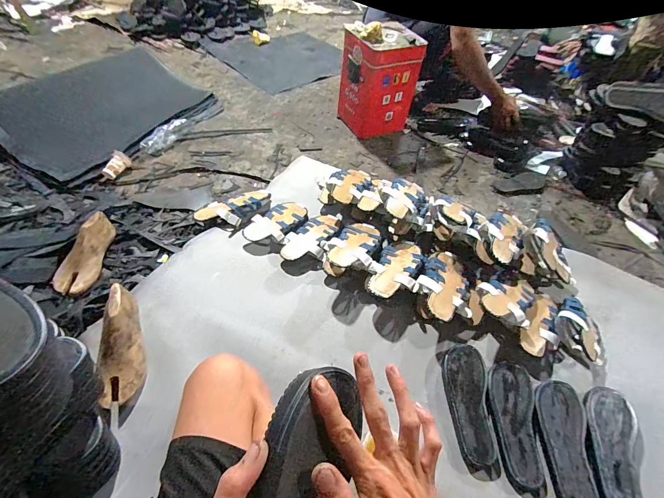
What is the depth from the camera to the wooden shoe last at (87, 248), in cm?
80.0
